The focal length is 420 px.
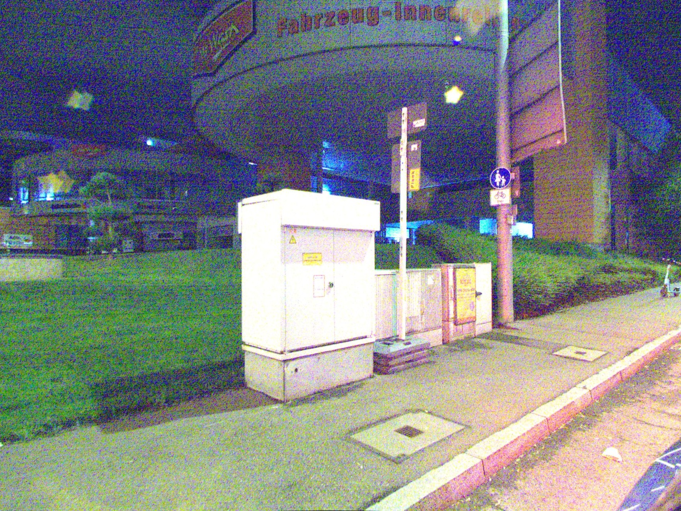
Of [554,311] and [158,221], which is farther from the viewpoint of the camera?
[158,221]

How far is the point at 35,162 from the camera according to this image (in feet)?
158

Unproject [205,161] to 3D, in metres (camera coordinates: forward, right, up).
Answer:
(50.58, -16.37, 10.95)

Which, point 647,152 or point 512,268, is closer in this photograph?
point 512,268

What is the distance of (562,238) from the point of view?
25.3 metres

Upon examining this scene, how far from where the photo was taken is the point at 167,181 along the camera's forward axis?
48.5 m

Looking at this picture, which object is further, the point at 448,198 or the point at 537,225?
the point at 448,198

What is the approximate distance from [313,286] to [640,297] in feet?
43.6

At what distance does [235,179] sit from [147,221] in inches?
789

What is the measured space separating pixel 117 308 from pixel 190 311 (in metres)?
0.98

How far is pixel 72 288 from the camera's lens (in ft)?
20.6

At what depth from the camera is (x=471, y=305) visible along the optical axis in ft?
22.7

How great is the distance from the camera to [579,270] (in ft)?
40.3

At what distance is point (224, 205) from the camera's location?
52.2 m

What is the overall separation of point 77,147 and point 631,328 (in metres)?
53.7

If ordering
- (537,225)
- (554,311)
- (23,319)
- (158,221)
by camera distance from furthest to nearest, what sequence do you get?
1. (158,221)
2. (537,225)
3. (554,311)
4. (23,319)

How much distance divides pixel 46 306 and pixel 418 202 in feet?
154

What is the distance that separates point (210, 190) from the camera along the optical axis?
2010 inches

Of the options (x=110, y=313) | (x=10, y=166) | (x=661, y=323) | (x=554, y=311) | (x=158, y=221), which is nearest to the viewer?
(x=110, y=313)

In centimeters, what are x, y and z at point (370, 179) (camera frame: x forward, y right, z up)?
(5588, 400, 967)

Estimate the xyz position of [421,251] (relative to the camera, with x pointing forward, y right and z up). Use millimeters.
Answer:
(14522, 2762, 140)

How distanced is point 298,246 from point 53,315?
11.6 feet

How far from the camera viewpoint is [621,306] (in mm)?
10925
